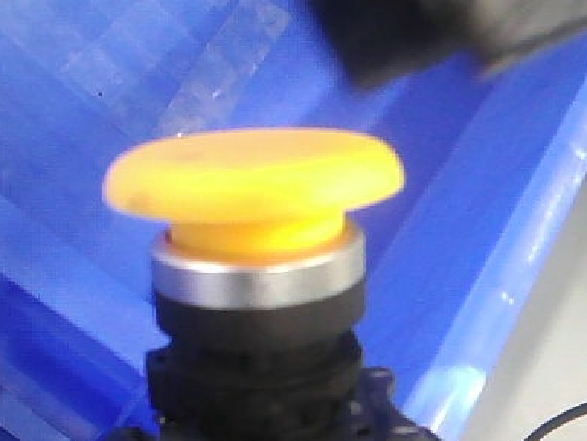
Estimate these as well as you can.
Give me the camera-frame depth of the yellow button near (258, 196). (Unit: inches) 3.5 inches
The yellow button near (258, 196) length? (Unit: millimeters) 37 millimeters
